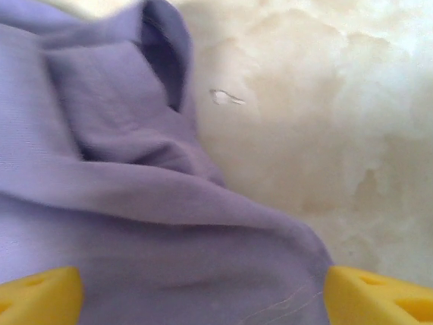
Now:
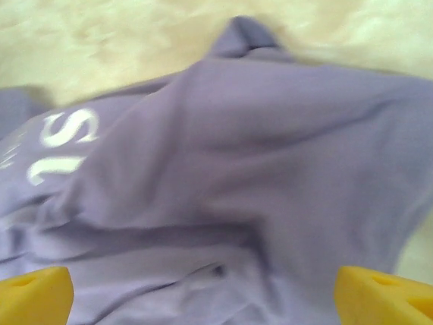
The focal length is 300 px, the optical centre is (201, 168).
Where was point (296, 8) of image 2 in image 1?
out of view
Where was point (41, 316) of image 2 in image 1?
on the gripper
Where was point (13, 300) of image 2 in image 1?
on the gripper
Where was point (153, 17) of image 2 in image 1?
out of view
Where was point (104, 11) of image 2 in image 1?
out of view
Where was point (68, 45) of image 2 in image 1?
out of view
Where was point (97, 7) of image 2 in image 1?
out of view
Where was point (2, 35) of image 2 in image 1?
out of view
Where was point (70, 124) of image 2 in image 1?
out of view
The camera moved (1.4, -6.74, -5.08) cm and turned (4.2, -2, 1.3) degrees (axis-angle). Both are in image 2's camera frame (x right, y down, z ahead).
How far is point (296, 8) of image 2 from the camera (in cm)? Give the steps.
In image 1: out of view, so can't triangulate
Depth ≈ 21.4 cm
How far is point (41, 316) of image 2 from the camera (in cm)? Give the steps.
In image 1: it moves with the camera, so can't triangulate
Depth ≈ 7.8 cm
